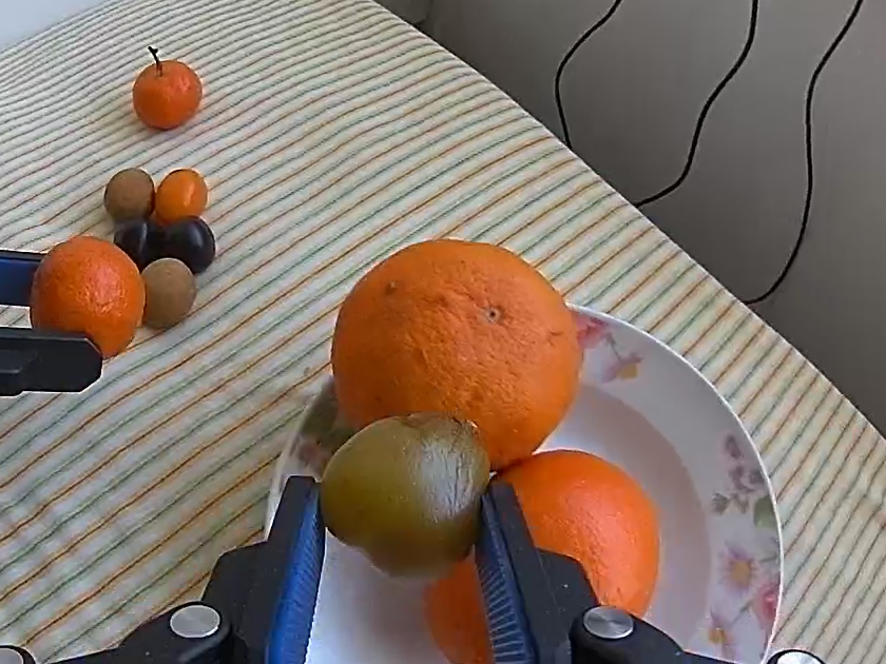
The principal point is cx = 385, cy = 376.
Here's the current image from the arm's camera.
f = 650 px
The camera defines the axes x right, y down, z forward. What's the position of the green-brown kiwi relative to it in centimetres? (0.2, 2.5, 11.1)
